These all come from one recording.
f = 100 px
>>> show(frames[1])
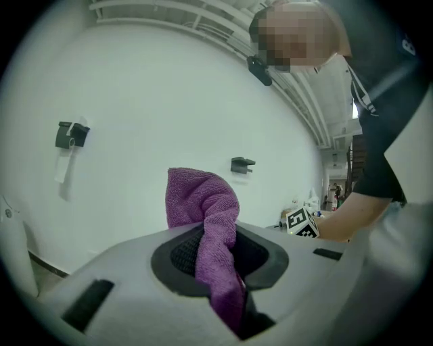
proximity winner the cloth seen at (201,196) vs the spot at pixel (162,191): The cloth seen at (201,196)
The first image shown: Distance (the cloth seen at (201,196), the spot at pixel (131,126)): 0.64 meters
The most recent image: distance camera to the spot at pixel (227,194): 0.11 meters
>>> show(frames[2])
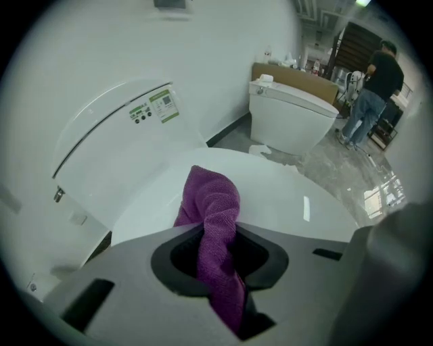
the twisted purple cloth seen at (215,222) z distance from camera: 0.09 meters
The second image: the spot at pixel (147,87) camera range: 0.17 meters
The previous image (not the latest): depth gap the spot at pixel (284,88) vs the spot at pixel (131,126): 0.81 meters
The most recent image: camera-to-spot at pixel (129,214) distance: 0.19 meters
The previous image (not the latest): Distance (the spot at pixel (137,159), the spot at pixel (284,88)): 2.25 meters
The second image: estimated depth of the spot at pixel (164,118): 0.23 meters
